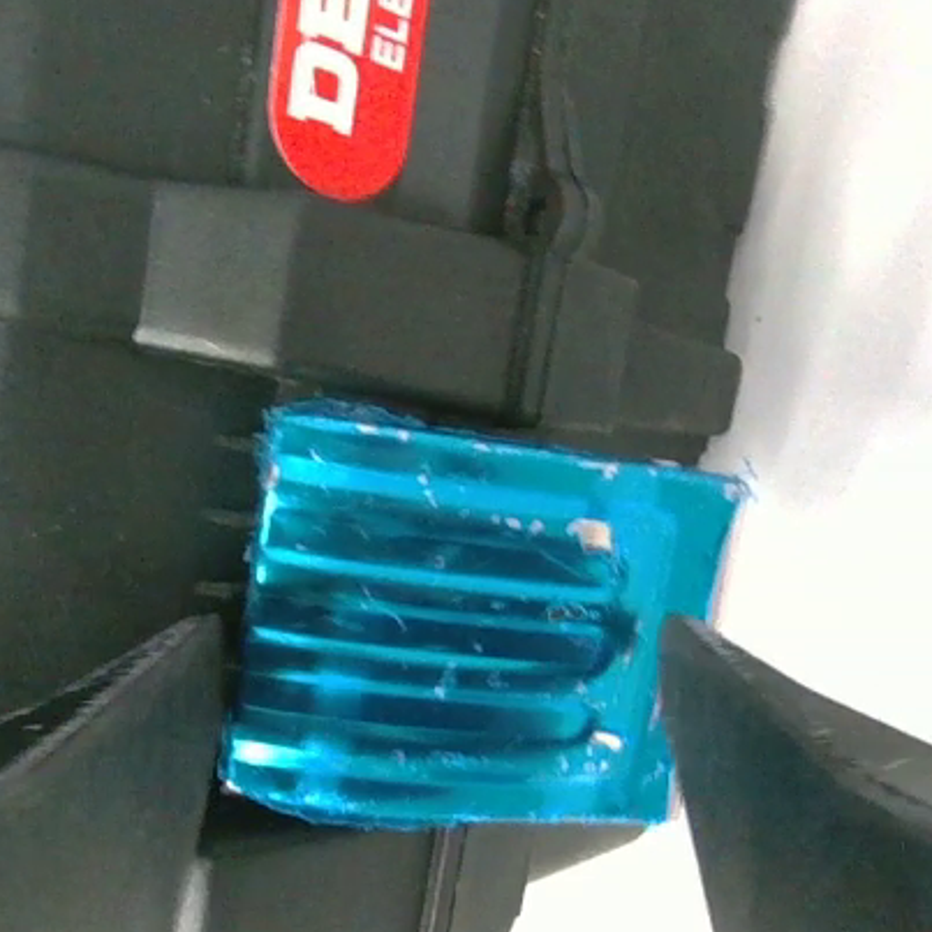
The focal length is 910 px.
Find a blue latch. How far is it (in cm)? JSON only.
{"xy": [459, 644], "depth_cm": 14.8}
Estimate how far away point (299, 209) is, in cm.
13.0
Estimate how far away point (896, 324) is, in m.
0.211
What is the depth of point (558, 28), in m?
0.151
